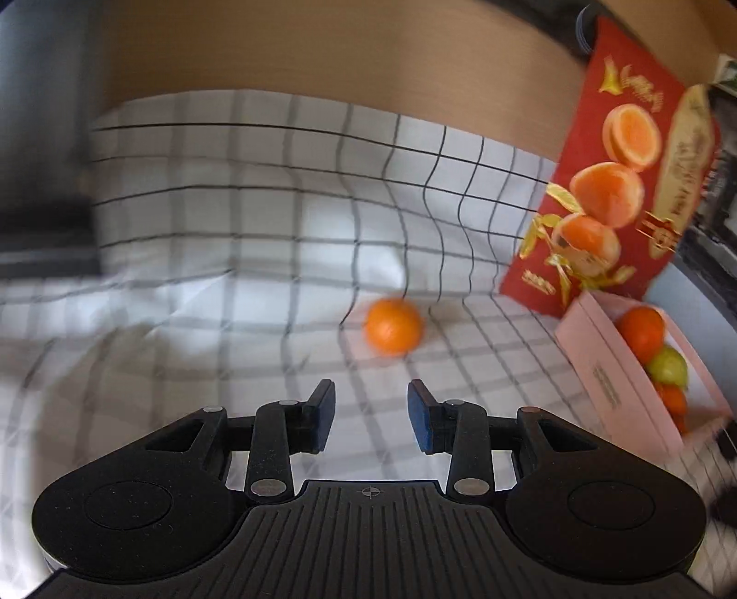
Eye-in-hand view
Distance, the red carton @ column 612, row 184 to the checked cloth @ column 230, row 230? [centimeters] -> 35.9 cm
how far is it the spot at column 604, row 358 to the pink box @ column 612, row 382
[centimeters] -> 2.7 cm
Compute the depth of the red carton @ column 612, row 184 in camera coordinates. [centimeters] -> 27.2 cm
